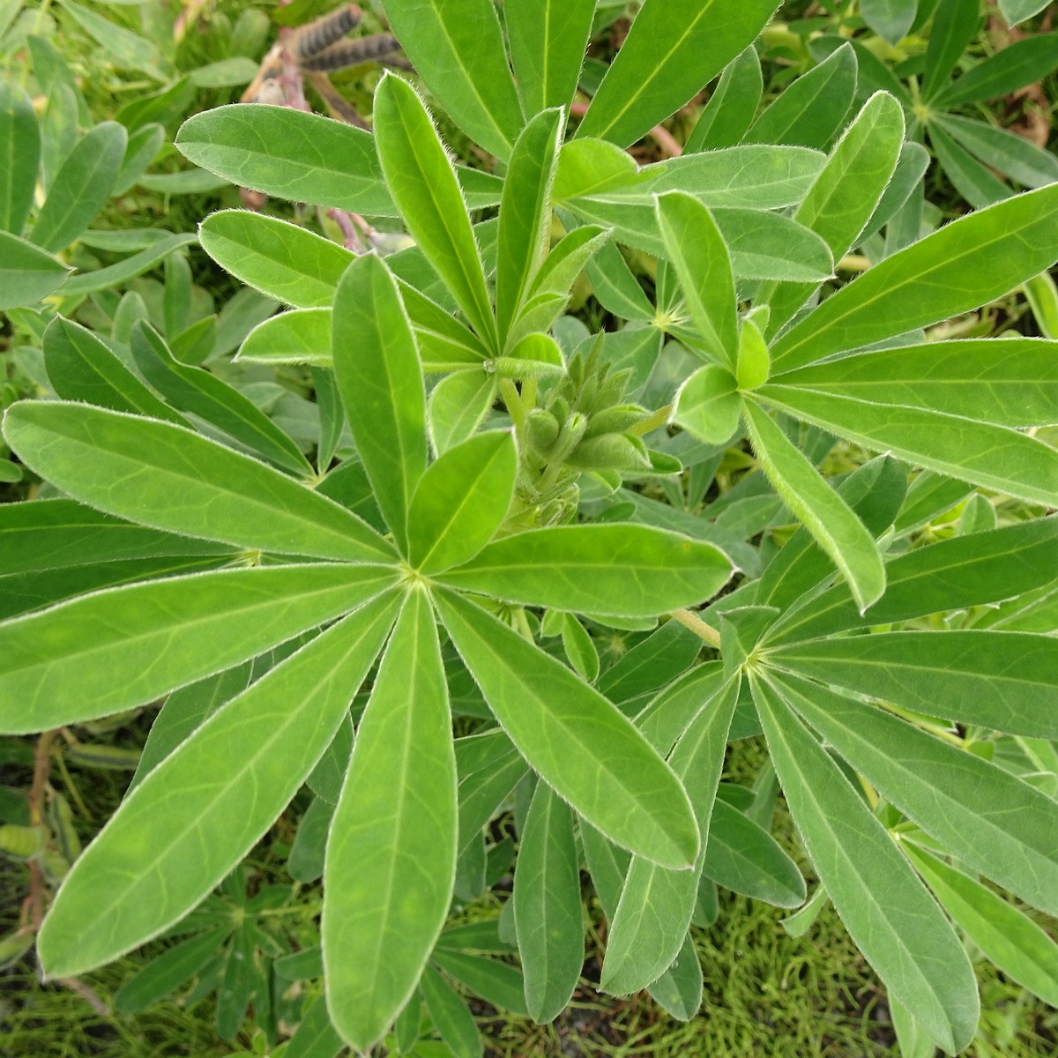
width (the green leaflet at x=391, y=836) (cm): 1.6
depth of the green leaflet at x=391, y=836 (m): 0.164
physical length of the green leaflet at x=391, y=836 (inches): 2.4
